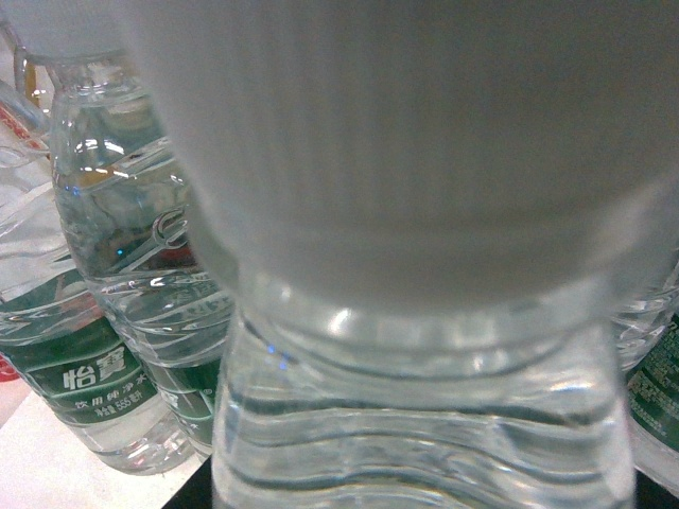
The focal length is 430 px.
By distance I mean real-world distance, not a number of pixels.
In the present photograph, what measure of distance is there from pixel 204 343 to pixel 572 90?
0.175m

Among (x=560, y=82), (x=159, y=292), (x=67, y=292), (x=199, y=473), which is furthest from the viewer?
(x=560, y=82)

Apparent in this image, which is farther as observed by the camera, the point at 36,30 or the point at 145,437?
the point at 145,437

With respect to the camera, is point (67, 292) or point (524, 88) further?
point (524, 88)

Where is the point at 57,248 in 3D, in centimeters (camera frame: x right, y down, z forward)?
(-9.8, -0.5, 14.2)

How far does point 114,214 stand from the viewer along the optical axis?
117mm

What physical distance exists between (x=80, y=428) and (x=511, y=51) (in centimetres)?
25.0

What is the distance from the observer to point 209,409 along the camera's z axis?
6.17 inches

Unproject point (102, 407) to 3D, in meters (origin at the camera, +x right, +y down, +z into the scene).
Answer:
(-0.106, 0.062, 0.183)

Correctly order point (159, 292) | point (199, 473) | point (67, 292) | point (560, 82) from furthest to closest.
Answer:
point (560, 82)
point (67, 292)
point (159, 292)
point (199, 473)

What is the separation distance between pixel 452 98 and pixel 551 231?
0.261ft

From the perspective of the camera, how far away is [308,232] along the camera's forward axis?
0.218 m

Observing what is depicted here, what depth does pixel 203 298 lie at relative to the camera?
5.23 inches

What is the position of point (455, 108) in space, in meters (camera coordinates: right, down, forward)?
(0.048, -0.069, 0.185)

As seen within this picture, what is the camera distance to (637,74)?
172 millimetres

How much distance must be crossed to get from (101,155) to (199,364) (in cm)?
7.1

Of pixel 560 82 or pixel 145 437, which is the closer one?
pixel 560 82

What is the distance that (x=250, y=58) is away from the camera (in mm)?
199

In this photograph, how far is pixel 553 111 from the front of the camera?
17.8cm

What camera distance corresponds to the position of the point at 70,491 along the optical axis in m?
0.230

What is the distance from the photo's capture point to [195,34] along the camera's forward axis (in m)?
0.199

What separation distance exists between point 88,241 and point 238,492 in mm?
84
